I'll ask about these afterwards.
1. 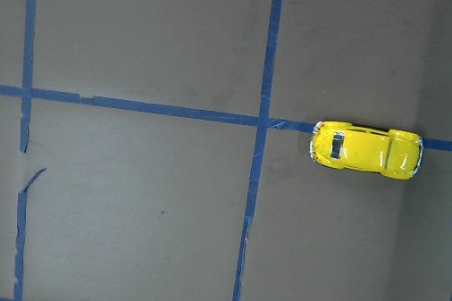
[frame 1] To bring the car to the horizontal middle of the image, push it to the left.
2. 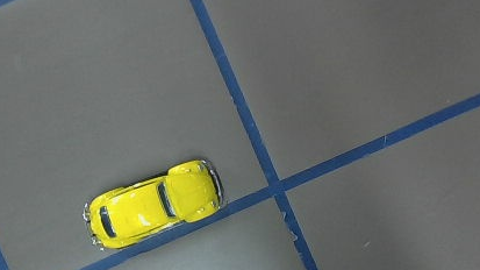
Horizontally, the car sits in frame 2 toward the left.
